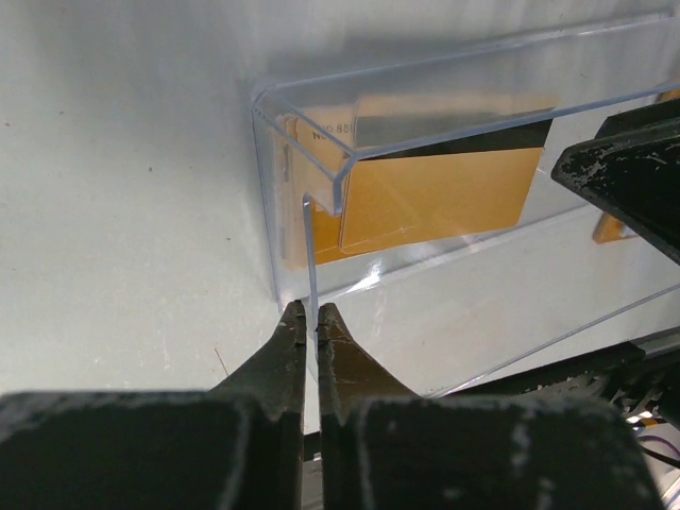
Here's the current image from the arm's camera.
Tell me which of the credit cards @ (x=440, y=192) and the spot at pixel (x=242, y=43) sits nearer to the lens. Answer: spot at pixel (x=242, y=43)
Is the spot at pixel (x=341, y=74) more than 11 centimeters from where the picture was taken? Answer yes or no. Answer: Yes.
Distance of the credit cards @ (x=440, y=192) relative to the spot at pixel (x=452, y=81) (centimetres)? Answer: 4.2
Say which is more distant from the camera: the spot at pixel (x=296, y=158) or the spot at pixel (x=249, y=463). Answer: spot at pixel (x=296, y=158)
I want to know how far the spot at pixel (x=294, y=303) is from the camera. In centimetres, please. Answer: 14.5
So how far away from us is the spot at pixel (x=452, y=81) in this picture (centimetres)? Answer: 16.6
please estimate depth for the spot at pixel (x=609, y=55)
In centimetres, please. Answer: 19.6
